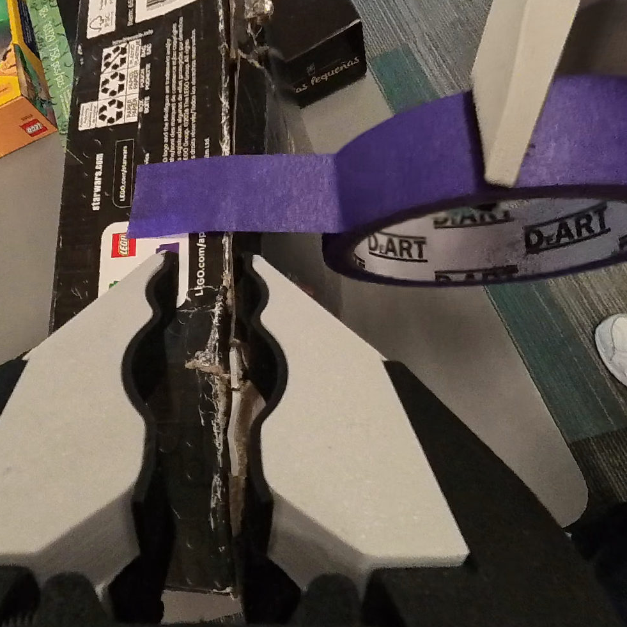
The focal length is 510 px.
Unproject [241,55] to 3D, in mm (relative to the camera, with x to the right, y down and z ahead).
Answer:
(-25, -85, 167)

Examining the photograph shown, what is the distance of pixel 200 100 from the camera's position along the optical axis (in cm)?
15.5

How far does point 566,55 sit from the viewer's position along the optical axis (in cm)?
13.9

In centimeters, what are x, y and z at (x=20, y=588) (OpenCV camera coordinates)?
(-3.5, 3.3, 5.6)

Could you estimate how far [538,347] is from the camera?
1.06 m

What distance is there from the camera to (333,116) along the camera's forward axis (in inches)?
17.69

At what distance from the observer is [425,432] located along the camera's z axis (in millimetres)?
85

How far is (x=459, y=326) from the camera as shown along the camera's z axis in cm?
39.3

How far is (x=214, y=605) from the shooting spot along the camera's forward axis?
348mm

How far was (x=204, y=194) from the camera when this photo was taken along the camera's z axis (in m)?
0.15

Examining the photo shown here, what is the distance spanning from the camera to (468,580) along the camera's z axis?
6.6cm
